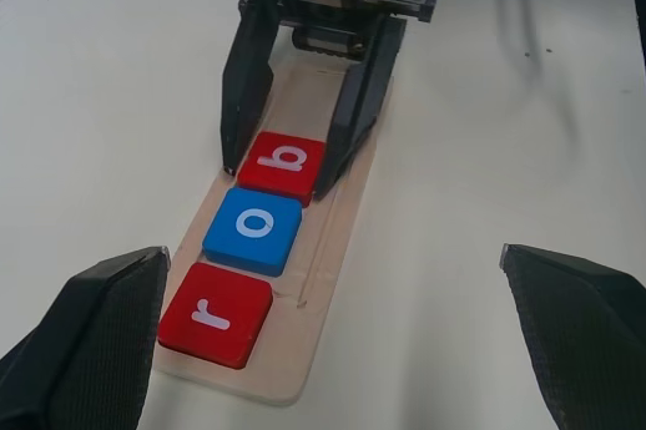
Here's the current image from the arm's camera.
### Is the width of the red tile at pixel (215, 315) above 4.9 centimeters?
No.

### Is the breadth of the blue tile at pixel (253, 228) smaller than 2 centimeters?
No.

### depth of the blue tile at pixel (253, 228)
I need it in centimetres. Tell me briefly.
Measured from the camera, the blue tile at pixel (253, 228) is 19.0 centimeters away.

